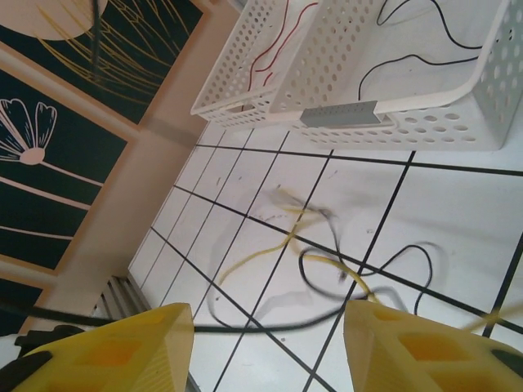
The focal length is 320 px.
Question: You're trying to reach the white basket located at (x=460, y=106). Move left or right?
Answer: right

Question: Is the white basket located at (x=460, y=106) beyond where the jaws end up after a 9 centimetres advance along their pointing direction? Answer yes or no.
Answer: yes

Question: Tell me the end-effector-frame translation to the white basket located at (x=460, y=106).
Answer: right: 12.2 centimetres / up: 3.5 centimetres / forward: 13.7 centimetres

